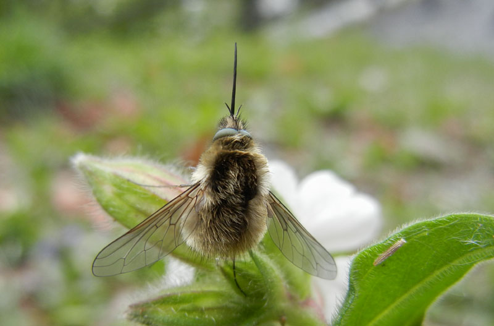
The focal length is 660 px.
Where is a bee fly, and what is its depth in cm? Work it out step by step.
Position in the image: (220, 212)
Edge pixels: (96, 257), (276, 197)
Size in pixels = sqrt((276 - 96)^2 + (257 - 197)^2) = 190 px
Physical size ≈ 1.8 cm
Distance = focal length * physical size / size in pixels = 660 * 1.8 / 190 = 6.3 cm
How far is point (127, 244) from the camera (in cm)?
6.5
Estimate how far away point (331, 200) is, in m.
0.085
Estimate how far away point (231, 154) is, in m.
0.065
